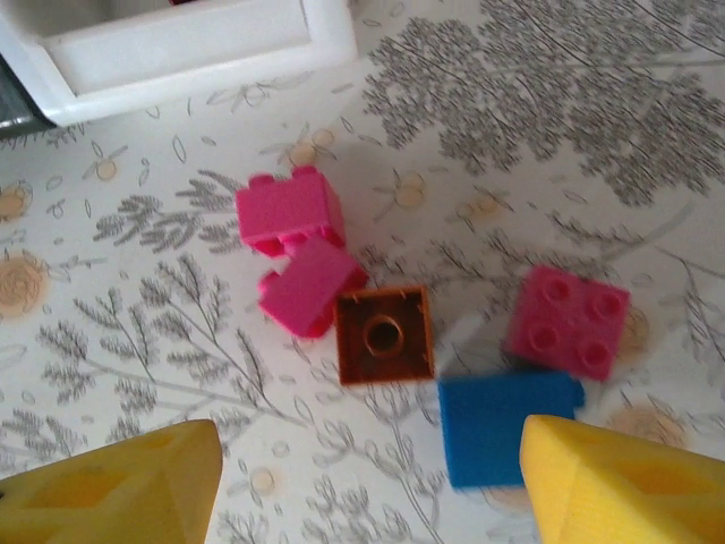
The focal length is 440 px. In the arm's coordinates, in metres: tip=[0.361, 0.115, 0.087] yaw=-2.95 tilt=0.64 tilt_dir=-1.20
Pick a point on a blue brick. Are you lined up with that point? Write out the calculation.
Blue brick: pixel (484, 410)
Going straight down, the gripper lands at: (395, 403)
Offset right in the image ≈ 0.029 m
Offset up in the image ≈ 0.001 m
Image right, in the arm's axes = (cos(yaw), sin(yaw)) = (cos(-2.95), sin(-2.95)) = (-0.982, -0.190)
Image up, in the arm's axes = (-sin(yaw), cos(yaw)) = (0.190, -0.982)
Move = offset right × image right + offset up × image up = 0.029 × (-0.982, -0.190) + 0.001 × (0.190, -0.982) = (-0.028, -0.006) m
Target = tip + move = (0.361, 0.115) + (-0.028, -0.006) = (0.333, 0.109) m
Length of the move = √((-0.028)² + (-0.006)²) = 0.029 m
Lined up (within 0.02 m)? 0.029 ≥ 0.02, so no
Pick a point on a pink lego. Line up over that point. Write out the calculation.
Pink lego: pixel (568, 322)
Going straight down, the gripper lands at: (395, 403)
Offset right in the image ≈ 0.058 m
Offset up in the image ≈ 0.026 m
Image right, in the arm's axes = (cos(yaw), sin(yaw)) = (cos(-2.95), sin(-2.95)) = (-0.982, -0.190)
Image up, in the arm's axes = (-sin(yaw), cos(yaw)) = (0.190, -0.982)
Move = offset right × image right + offset up × image up = 0.058 × (-0.982, -0.190) + 0.026 × (0.190, -0.982) = (-0.052, -0.037) m
Target = tip + move = (0.361, 0.115) + (-0.052, -0.037) = (0.309, 0.078) m
Length of the move = √((-0.052)² + (-0.037)²) = 0.064 m
Already lined up (within 0.02 m)? 0.064 ≥ 0.02, so no
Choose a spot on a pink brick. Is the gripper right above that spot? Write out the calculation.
Pink brick: pixel (298, 295)
Going straight down, the gripper lands at: (395, 403)
Offset right in the image ≈ -0.028 m
Offset up in the image ≈ 0.037 m
Image right, in the arm's axes = (cos(yaw), sin(yaw)) = (cos(-2.95), sin(-2.95)) = (-0.982, -0.190)
Image up, in the arm's axes = (-sin(yaw), cos(yaw)) = (0.190, -0.982)
Move = offset right × image right + offset up × image up = -0.028 × (-0.982, -0.190) + 0.037 × (0.190, -0.982) = (0.035, -0.031) m
Target = tip + move = (0.361, 0.115) + (0.035, -0.031) = (0.396, 0.084) m
Length of the move = √(0.035² + (-0.031)²) = 0.047 m
Lined up (within 0.02 m)? 0.047 ≥ 0.02, so no
